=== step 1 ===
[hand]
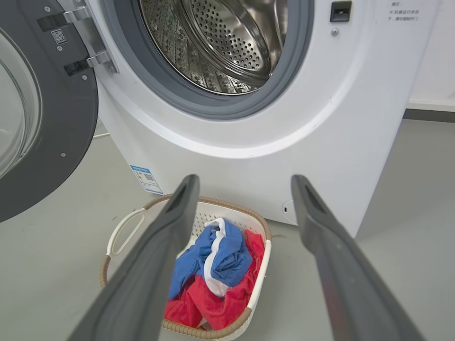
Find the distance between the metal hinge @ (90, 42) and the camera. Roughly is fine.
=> about 42 centimeters
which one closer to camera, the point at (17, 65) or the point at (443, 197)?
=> the point at (17, 65)
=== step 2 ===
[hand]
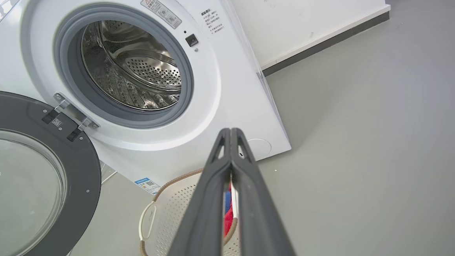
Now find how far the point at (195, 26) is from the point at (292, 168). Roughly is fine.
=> about 51 centimeters
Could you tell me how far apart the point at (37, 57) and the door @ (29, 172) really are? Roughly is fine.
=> about 28 centimeters
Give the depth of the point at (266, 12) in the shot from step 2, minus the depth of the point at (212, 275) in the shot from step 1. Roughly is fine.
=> 50 centimeters
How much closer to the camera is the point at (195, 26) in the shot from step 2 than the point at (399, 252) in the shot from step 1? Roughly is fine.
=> 10 centimeters
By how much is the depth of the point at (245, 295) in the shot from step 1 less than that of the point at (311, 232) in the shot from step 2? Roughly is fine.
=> 8 centimeters
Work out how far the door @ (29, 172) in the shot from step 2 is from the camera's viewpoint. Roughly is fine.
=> about 44 centimeters
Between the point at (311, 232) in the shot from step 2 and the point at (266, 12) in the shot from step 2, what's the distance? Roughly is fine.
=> about 90 centimeters
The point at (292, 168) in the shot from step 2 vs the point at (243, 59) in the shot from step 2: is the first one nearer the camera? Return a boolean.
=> false
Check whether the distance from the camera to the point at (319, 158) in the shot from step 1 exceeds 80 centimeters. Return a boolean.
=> false
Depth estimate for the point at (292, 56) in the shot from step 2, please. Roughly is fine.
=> about 102 centimeters
